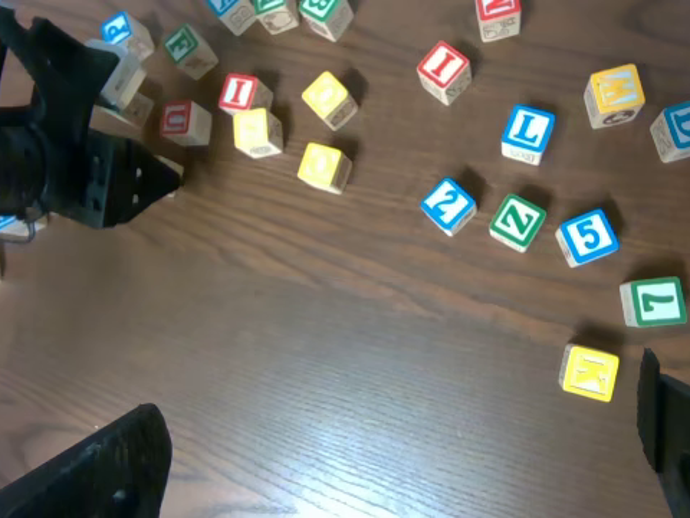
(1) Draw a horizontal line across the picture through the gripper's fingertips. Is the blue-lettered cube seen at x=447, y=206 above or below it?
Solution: The blue-lettered cube seen at x=447, y=206 appears above the gripper's fingertips in the picture.
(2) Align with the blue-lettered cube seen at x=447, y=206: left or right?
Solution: In the photo, the blue-lettered cube seen at x=447, y=206 is found to the right of the gripper.
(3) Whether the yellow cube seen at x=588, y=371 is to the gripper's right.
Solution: Yes.
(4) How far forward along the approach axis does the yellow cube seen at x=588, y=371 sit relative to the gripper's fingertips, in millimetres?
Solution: In the pointing direction, the distance still to close between the jaws and the yellow cube seen at x=588, y=371 is 174 mm.
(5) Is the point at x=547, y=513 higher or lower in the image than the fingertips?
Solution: In the image, the point at x=547, y=513 appears lower than the fingertips.
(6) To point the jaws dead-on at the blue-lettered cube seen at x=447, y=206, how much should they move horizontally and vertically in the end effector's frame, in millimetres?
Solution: Aligning the claw with the blue-lettered cube seen at x=447, y=206 in gripper coordinates takes 42 mm right and 36 mm down.
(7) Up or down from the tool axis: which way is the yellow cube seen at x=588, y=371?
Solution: In gripper coordinates, pointing straight at the yellow cube seen at x=588, y=371 requires the gripper to move down.
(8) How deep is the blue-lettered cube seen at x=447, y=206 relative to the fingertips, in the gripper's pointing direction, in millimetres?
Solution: The remaining forward travel before the fingers are even with the blue-lettered cube seen at x=447, y=206 is 251 mm.
